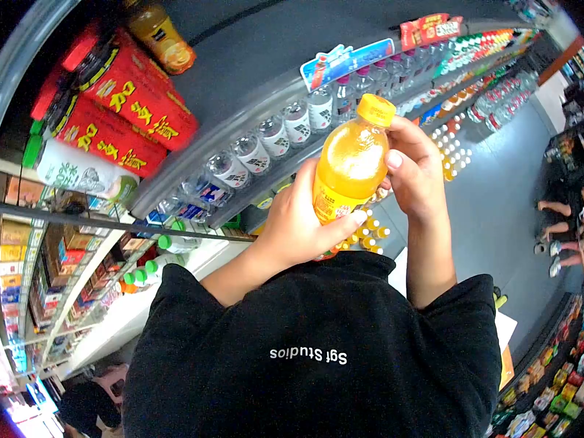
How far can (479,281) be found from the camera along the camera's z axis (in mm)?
228

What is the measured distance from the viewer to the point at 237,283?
0.923 feet

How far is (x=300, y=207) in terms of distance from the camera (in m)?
0.23

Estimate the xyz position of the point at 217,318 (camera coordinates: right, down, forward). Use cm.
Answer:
(-9.7, 12.8, 25.9)

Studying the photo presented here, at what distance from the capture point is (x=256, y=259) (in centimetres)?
26.6

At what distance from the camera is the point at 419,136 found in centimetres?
18.2

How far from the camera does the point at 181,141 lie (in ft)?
0.94

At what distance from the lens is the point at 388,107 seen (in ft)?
0.49

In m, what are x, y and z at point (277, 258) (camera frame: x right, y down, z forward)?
(-0.016, 0.044, 0.248)

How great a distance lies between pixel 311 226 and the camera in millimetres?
230

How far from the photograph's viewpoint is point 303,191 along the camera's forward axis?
0.754ft

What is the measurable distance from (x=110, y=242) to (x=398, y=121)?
616 millimetres

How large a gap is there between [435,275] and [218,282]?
30.4 cm

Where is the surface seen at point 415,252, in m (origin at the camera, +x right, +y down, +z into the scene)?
(0.167, 0.045, 0.270)
